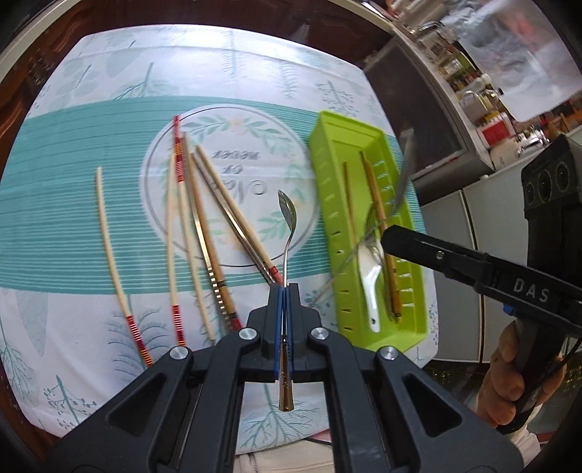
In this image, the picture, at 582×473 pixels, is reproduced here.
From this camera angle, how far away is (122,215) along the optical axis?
17.2 centimetres

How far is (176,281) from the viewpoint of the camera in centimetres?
17.9

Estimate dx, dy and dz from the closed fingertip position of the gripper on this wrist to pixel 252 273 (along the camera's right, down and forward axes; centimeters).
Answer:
(-3.1, 0.9, 8.0)

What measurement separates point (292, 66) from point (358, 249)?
0.34m

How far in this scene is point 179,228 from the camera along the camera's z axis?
0.19 meters

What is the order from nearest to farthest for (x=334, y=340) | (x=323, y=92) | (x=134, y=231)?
1. (x=334, y=340)
2. (x=134, y=231)
3. (x=323, y=92)

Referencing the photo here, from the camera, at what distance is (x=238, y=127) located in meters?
0.25

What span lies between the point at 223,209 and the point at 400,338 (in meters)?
0.27

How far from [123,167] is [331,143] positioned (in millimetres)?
227

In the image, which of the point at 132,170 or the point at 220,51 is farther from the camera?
the point at 220,51

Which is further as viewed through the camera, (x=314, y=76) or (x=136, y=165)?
(x=314, y=76)

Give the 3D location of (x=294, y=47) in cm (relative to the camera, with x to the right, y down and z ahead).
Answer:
(1.9, -37.9, 35.6)

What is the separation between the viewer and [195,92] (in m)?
0.24

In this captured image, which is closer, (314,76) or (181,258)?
(181,258)

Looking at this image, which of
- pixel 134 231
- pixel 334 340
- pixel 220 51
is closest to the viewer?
pixel 334 340

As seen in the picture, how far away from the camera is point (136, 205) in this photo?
18.0 cm

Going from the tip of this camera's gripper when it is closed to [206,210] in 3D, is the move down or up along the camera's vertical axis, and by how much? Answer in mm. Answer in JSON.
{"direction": "up", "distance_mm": 53}

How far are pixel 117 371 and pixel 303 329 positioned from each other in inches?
7.54

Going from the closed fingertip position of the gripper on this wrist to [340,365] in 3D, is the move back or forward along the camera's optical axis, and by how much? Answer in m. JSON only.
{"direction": "back", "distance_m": 0.070}

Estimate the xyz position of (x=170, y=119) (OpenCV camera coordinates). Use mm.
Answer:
(-134, -127, 214)

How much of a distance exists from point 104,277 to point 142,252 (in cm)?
4.7

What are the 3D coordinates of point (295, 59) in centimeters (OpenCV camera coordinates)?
(2.0, -32.5, 34.1)

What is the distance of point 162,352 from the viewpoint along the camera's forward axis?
0.16 metres

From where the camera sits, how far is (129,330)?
0.15m

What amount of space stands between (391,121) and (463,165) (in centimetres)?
32.9

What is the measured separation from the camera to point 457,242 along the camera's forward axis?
0.53m

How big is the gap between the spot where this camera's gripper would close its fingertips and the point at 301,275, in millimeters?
102
